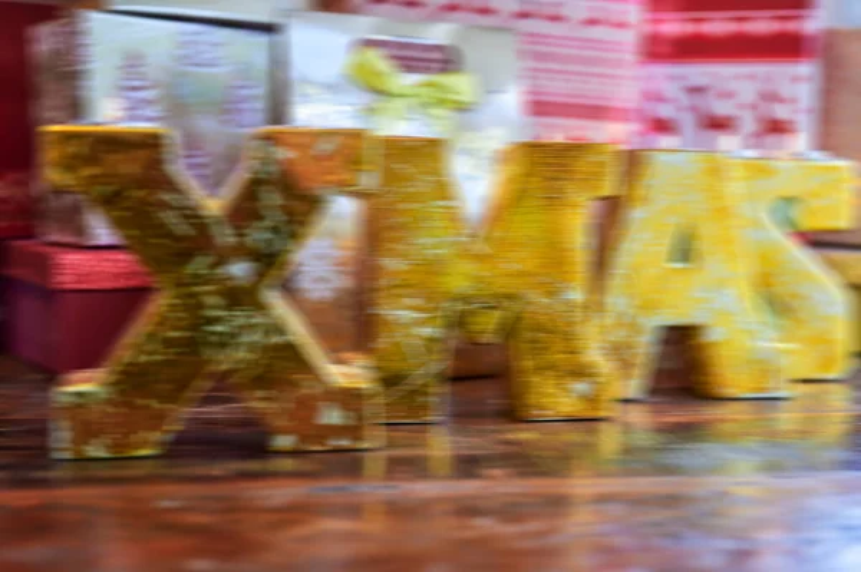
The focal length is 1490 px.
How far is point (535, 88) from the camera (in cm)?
105.2
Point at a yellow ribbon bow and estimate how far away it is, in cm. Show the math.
Position in the image: (409, 95)
Opposite edges: (346, 70), (472, 105)
Span in pixels = sqrt((472 - 346)^2 + (105 - 70)^2) = 131 px
Actual span: about 8.5 cm
Depth = focal length * actual span / span in pixels = 1490 * 8.5 / 131 = 96.7 cm
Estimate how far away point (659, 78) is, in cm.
112.7
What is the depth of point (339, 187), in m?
0.790
